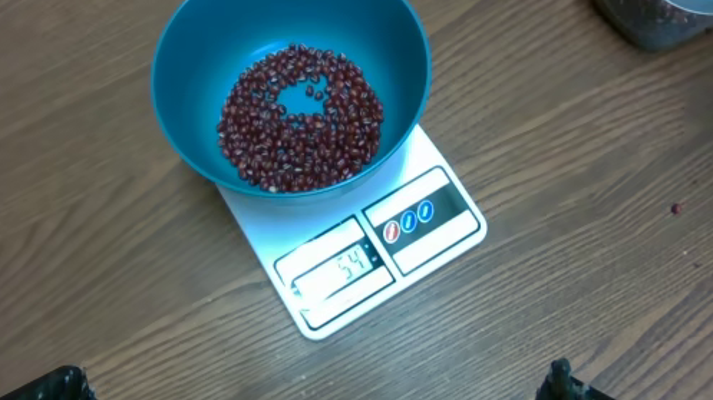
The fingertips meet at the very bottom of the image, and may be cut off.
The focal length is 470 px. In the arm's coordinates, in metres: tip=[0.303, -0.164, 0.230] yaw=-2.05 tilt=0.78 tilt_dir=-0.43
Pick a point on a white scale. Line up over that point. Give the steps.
White scale: pixel (449, 205)
Spot straight below the gripper: (333, 387)
Gap right in the picture ≈ 0.084 m
Gap up in the picture ≈ 0.123 m
Picture right, in the arm's axes = (cos(yaw), sin(yaw)) = (cos(-2.05), sin(-2.05)) = (-0.461, -0.887)
Picture up, in the arm's axes = (-sin(yaw), cos(yaw)) = (0.887, -0.461)
Move = gap right × picture right + gap up × picture up = 0.084 × (-0.461, -0.887) + 0.123 × (0.887, -0.461) = (0.070, -0.131) m
Goal = tip + move = (0.303, -0.164) + (0.070, -0.131) = (0.373, -0.295) m
Distance to move = √(0.070² + (-0.131)²) = 0.149 m
Lined up already (within 0.02 m)? 0.149 ≥ 0.02, so no
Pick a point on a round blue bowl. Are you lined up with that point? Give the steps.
Round blue bowl: pixel (188, 69)
Spot straight below the gripper: (333, 387)
Gap right in the picture ≈ -0.093 m
Gap up in the picture ≈ 0.198 m
Picture right, in the arm's axes = (cos(yaw), sin(yaw)) = (cos(-2.05), sin(-2.05)) = (-0.461, -0.887)
Picture up, in the arm's axes = (-sin(yaw), cos(yaw)) = (0.887, -0.461)
Move = gap right × picture right + gap up × picture up = -0.093 × (-0.461, -0.887) + 0.198 × (0.887, -0.461) = (0.218, -0.009) m
Goal = tip + move = (0.303, -0.164) + (0.218, -0.009) = (0.521, -0.173) m
Distance to move = √(0.218² + (-0.009)²) = 0.218 m
Lined up (within 0.02 m)? 0.218 ≥ 0.02, so no
